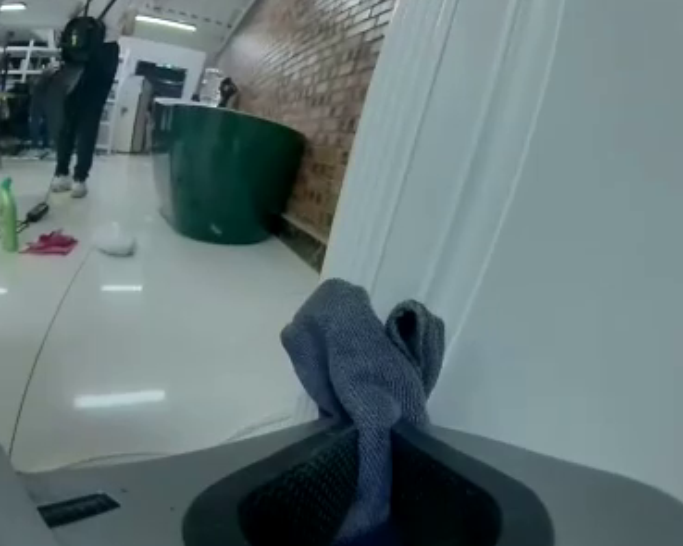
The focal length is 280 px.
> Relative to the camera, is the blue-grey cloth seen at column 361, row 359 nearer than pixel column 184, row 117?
yes
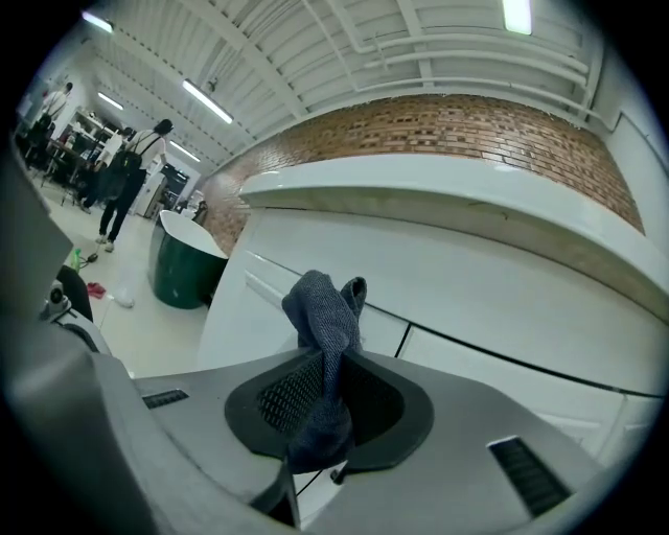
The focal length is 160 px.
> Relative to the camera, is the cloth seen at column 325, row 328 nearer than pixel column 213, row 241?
yes
